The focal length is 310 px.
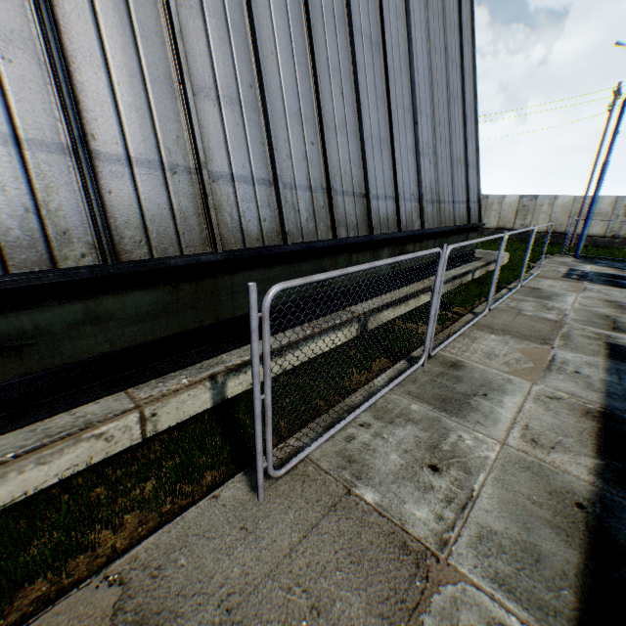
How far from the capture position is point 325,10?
6.42m

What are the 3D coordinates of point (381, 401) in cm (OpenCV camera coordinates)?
(104, 133, 471)

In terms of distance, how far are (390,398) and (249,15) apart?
21.5 ft

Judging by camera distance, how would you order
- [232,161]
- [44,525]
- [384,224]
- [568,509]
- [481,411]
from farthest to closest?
[384,224] → [232,161] → [481,411] → [568,509] → [44,525]

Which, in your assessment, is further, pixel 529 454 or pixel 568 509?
pixel 529 454

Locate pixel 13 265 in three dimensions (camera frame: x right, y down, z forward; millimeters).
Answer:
(-3094, -490, 3230)

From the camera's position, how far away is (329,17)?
6.51 m

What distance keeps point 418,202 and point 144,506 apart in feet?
32.0

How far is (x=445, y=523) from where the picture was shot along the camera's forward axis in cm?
295

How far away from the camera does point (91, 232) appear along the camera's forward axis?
146 inches

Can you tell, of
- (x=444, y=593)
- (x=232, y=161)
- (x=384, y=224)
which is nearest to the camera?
(x=444, y=593)

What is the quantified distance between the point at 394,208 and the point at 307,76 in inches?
152

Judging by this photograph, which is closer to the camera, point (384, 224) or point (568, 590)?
point (568, 590)

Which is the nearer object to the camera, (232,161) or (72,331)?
(72,331)

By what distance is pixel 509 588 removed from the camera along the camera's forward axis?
2467 millimetres

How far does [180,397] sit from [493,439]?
4.08 m

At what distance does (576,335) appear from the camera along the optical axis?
24.1 ft

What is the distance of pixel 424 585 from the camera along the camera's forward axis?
247 centimetres

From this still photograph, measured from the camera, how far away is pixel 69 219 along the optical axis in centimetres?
355

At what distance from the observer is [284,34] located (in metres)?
5.67

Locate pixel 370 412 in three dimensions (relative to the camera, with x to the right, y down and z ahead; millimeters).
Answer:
(817, 1417, 4469)

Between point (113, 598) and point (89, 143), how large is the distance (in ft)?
14.6

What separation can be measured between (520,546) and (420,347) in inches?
156
